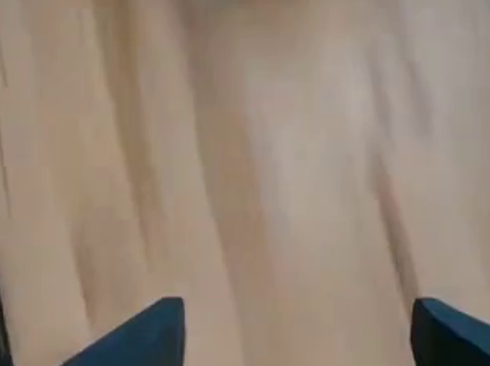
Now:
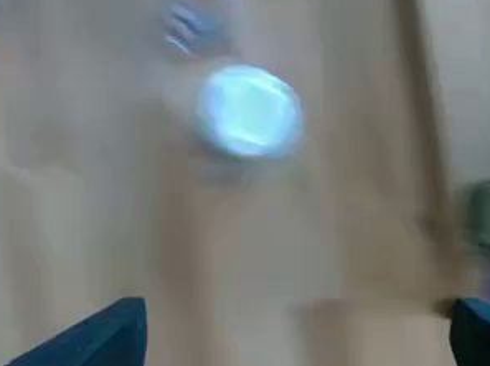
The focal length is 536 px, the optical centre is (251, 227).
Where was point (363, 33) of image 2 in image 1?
out of view
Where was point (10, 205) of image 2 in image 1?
[378, 177]
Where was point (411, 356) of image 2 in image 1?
out of view
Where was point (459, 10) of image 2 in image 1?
out of view
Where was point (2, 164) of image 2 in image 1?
[364, 129]
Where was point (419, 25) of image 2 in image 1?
out of view
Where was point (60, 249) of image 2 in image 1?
[444, 227]
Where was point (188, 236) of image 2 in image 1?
out of view
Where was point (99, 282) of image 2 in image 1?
out of view
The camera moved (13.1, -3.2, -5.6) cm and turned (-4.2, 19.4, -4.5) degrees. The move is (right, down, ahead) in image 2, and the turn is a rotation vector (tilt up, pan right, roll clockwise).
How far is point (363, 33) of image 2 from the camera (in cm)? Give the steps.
In image 1: out of view, so can't triangulate
Depth ≈ 39.3 cm
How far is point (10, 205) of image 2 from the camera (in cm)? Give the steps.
In image 1: (378, 177)
Lens distortion: small
Corrected for the turn = (378, 177) rotated by (4.2, -19.4, 4.5) degrees = (199, 141)
Parallax in x = 199 − 10 = 189 px
Pixels from centre = 199 − 251 = -52 px
Depth = (focal length × move right − pixels from centre × move ahead) / parallax = (536 × 13.1 − (-52) × (-5.6)) / 189 = (7021.6 − 291.2) / 189 = 6730.4 / 189 = 35.6 cm
